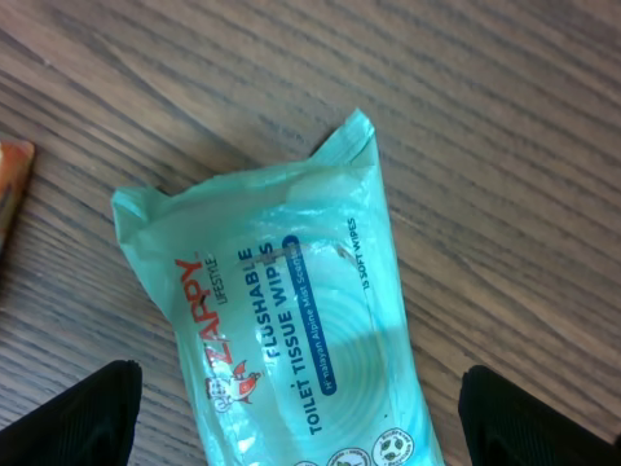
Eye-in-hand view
Tell me: point [542, 418] or point [177, 124], which is nearer the camera?
Answer:
point [542, 418]
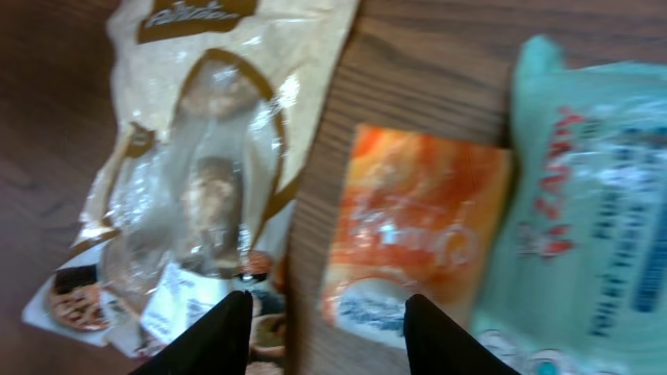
Tell me: point [197, 308] or point [550, 359], which is nearer the camera?
Answer:
point [550, 359]
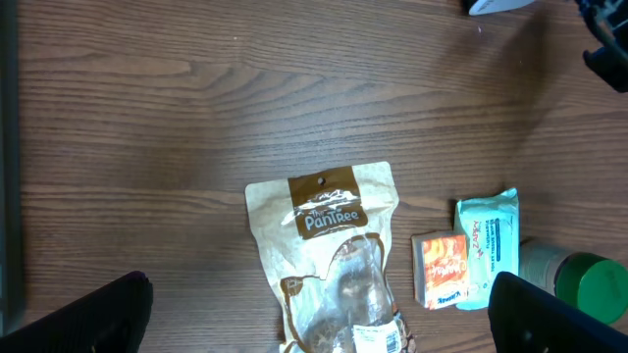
Tell me: point [608, 222] or point [370, 226], which is nearer the camera?
Answer:
point [370, 226]
